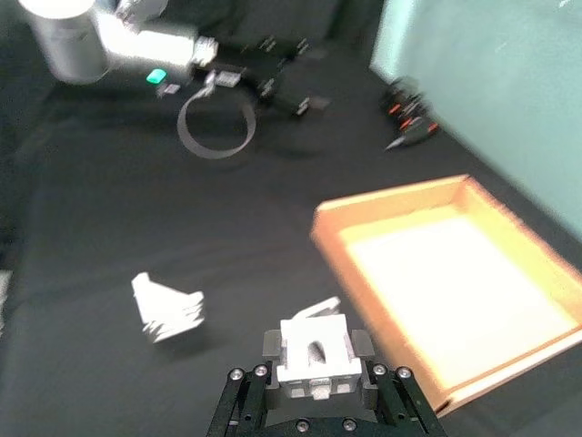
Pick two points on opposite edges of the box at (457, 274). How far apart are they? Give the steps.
True size ~ 20.8 cm
Edge pixels: (403, 186), (519, 374)
Apparent size = sqrt((519 - 403)**2 + (374 - 186)**2) = 221 px
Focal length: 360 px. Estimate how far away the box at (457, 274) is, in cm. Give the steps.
Distance = focal length * true size / apparent size = 360 * 20.8 / 221 = 33.9 cm
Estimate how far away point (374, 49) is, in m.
1.003
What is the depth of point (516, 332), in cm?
32.7
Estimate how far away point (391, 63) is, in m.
1.121
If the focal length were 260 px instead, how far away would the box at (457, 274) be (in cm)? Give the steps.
Distance = focal length * true size / apparent size = 260 * 20.8 / 221 = 24.5 cm
